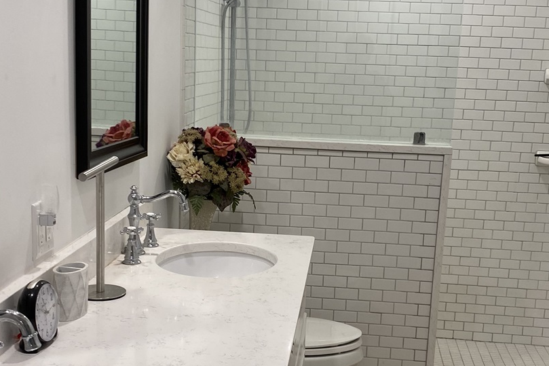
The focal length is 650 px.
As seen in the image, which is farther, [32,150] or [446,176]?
[446,176]

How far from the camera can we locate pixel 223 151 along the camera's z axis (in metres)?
2.56

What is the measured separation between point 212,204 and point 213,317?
3.61 feet

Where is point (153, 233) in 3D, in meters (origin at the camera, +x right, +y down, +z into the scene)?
(-0.40, 0.16, 2.13)

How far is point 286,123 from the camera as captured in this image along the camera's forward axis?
9.88 ft

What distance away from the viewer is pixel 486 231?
3814 mm

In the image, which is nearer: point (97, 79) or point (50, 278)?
point (50, 278)

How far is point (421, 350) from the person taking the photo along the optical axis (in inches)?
121

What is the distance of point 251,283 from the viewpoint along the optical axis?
1.84 meters

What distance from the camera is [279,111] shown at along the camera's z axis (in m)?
3.02

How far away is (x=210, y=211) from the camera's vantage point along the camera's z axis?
2670 mm

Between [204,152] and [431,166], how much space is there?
3.37ft

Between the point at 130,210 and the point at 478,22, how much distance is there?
2469 mm

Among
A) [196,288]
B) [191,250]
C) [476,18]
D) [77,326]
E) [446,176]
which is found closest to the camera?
[77,326]

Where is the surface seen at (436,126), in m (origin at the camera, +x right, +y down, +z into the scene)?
(0.74, -0.26, 2.94)

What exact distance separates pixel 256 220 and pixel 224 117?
51cm

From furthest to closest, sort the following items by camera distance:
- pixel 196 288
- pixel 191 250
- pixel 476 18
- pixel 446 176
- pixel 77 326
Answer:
1. pixel 476 18
2. pixel 446 176
3. pixel 191 250
4. pixel 196 288
5. pixel 77 326

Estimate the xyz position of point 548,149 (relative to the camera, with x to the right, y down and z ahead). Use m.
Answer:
(1.56, -0.19, 3.66)

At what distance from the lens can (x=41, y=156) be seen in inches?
61.4

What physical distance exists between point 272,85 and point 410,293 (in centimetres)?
117

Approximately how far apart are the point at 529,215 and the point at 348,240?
1354 millimetres

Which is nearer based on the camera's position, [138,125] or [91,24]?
[91,24]

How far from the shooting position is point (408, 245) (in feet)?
9.80
